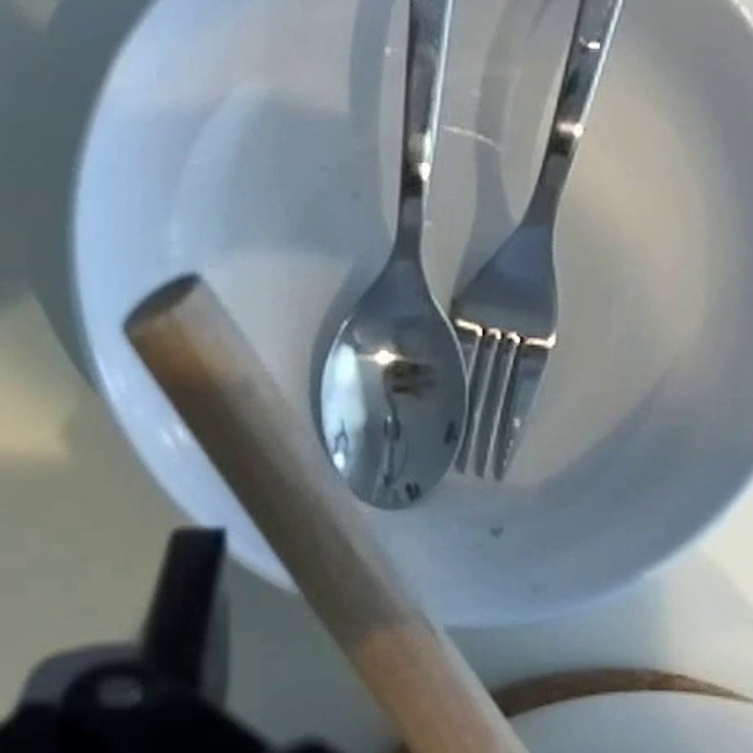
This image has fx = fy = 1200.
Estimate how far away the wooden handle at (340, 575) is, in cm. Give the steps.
True span ≈ 1.2 cm
Opposite edges: (305, 599), (378, 550)
Apparent span = √((378 - 305)² + (599 - 550)²) = 88 px
Distance from the camera = focal length · true span / apparent span = 1200 · 1.2 / 88 = 16.4 cm
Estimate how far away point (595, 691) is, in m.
0.323
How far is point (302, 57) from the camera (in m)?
0.300
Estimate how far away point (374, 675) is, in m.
0.170
